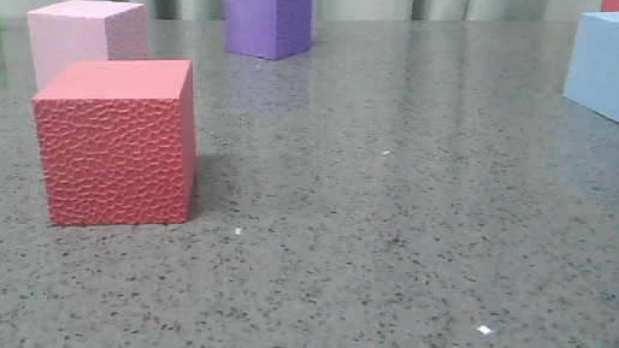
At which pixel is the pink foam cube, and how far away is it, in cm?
(78, 30), 40.9 cm
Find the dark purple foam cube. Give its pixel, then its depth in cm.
(272, 21), 51.8 cm
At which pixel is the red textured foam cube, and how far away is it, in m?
(118, 137), 0.249 m
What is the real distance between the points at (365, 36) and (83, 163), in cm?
51.9
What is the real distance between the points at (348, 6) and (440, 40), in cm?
11.6
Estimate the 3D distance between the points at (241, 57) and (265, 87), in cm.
3.7
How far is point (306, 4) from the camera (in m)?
0.55
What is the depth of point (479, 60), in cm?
71.7
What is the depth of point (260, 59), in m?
0.54
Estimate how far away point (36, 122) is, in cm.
24.6
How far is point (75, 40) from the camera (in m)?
0.41
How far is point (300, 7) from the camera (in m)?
0.54
